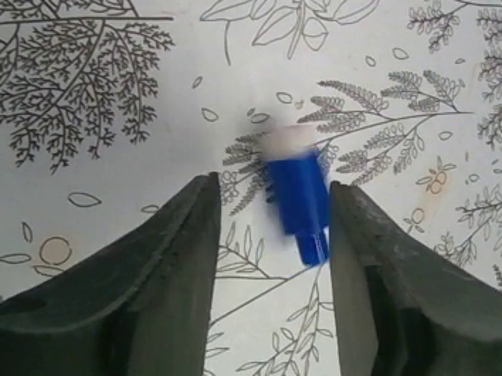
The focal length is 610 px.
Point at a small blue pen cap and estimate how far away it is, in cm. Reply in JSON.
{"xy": [294, 168], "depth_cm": 18.1}
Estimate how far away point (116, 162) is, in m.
0.157
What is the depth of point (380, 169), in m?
0.206
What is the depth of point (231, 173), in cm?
17.5
